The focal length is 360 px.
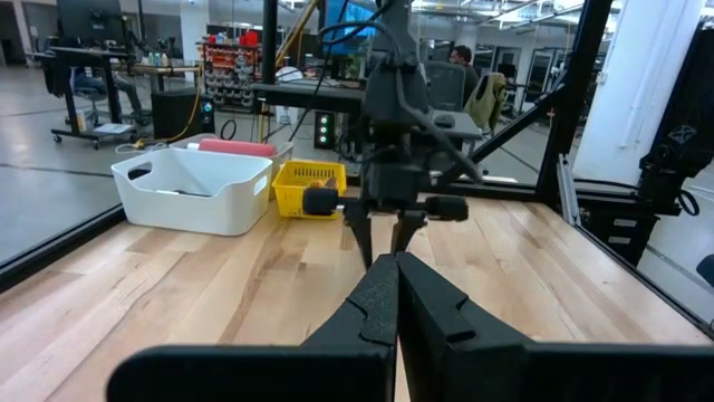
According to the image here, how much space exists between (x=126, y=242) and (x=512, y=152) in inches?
138.60

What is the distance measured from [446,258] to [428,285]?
43.1 centimetres

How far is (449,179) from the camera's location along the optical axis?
0.75 metres

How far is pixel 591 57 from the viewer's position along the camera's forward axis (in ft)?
2.14

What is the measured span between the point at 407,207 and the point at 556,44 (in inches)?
168.03

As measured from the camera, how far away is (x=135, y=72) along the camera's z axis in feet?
11.69

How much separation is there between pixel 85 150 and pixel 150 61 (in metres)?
1.10

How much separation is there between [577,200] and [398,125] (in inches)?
21.74

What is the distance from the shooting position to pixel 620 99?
305.2cm

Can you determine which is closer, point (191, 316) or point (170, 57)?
point (191, 316)

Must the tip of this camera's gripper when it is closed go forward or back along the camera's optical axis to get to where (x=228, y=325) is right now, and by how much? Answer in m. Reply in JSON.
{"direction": "forward", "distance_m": 0.232}

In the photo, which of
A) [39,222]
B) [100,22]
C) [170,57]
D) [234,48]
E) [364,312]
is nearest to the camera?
[364,312]

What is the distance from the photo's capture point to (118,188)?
19.57 inches

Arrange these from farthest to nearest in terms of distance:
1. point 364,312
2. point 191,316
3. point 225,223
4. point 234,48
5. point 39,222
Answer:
point 234,48, point 39,222, point 225,223, point 191,316, point 364,312

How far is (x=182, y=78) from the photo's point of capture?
387.6 cm

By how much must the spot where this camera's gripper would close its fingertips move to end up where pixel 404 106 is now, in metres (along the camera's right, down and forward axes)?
(0.032, -0.113, 0.237)

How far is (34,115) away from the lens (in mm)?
4453

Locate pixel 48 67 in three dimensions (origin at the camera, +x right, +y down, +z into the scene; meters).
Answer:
(-2.989, -1.315, 3.426)

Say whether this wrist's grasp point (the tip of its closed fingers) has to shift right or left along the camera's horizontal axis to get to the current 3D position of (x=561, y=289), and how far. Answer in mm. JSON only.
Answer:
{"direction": "right", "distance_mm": 240}

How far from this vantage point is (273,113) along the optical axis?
1321mm

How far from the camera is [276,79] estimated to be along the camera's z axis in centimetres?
126.5

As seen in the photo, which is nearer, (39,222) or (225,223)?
(225,223)

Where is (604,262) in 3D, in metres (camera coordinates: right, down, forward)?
(0.355, 0.085, 0.522)

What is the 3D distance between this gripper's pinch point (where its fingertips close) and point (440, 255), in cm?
41.3

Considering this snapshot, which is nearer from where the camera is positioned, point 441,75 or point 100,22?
point 441,75

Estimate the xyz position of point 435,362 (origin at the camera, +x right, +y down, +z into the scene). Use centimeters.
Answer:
(1.4, 2.8, 6.5)

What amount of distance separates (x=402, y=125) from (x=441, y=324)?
309 millimetres
